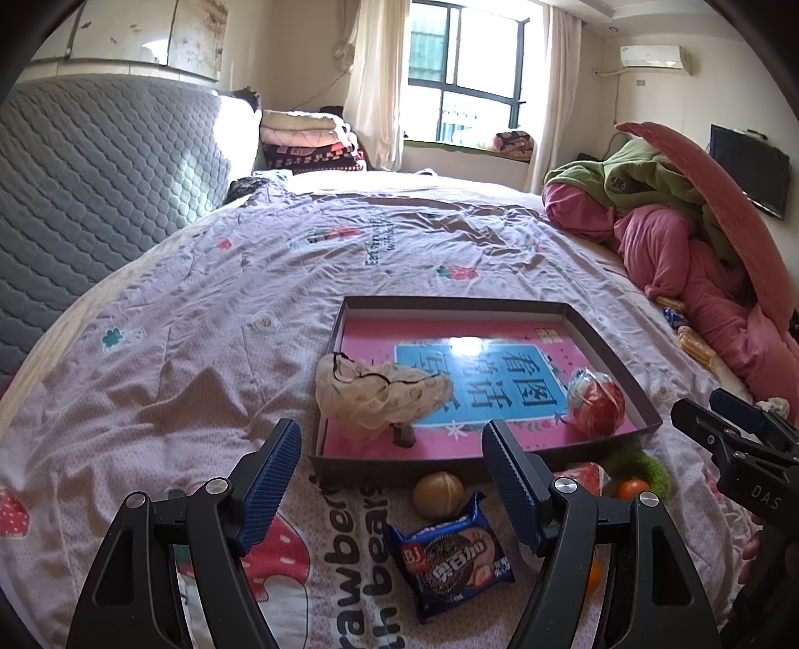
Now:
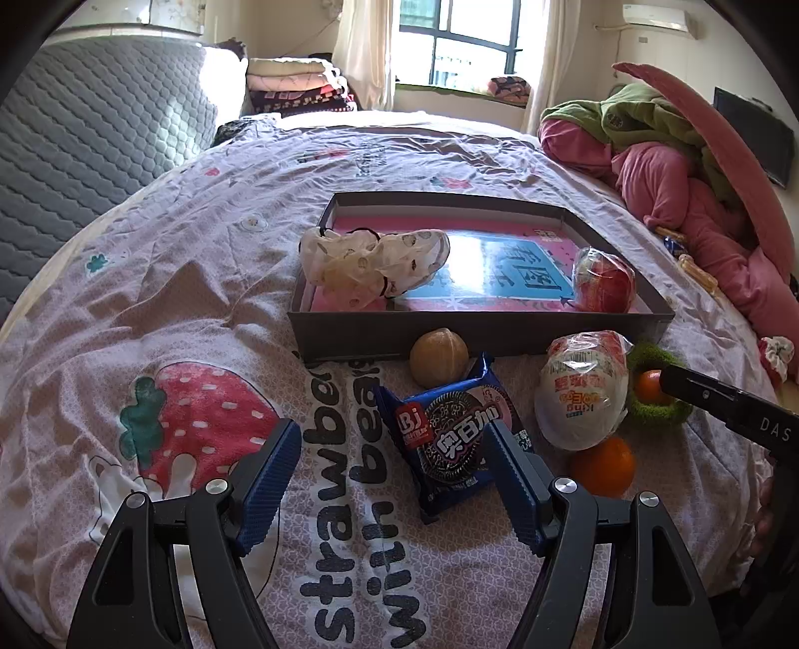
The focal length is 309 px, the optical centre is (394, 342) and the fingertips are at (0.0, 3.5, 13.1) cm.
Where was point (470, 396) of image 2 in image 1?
[461, 536]
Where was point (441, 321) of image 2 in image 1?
[441, 465]
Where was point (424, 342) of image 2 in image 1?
[426, 486]
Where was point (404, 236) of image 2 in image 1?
[411, 375]
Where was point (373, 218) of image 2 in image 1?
[382, 322]
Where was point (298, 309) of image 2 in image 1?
[315, 447]
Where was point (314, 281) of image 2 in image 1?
[328, 417]
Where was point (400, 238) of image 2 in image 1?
[407, 378]
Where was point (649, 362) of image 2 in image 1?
[633, 469]
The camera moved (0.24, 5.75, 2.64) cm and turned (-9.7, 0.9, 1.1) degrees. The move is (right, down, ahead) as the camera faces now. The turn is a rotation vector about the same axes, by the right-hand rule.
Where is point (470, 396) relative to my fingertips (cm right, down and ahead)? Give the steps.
Match in image 1: (461, 536)
Lens distortion: too large to triangulate
Depth ≈ 13.6 cm
Right of the camera = (x - centre x) * depth / focal length = (470 - 394) * 13.6 / 309 = 3.3 cm
Down from the camera = (y - centre y) * depth / focal length = (396 - 342) * 13.6 / 309 = 2.4 cm
Offset = (right, down, depth) - fingertips = (3.3, 2.4, 13.6) - (0.0, 3.5, 13.1) = (3.3, -1.1, 0.5) cm
Between the fingers? maybe
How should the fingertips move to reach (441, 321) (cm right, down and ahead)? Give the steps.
Match in image 1: (441, 465)
Lens distortion: too large to triangulate
Depth ≈ 17.0 cm
Right of the camera = (x - centre x) * depth / focal length = (441 - 394) * 17.0 / 309 = 2.6 cm
Down from the camera = (y - centre y) * depth / focal length = (321 - 342) * 17.0 / 309 = -1.2 cm
Offset = (right, down, depth) - fingertips = (2.6, -1.2, 17.0) - (0.0, 3.5, 13.1) = (2.6, -4.7, 3.9) cm
Between the fingers? no
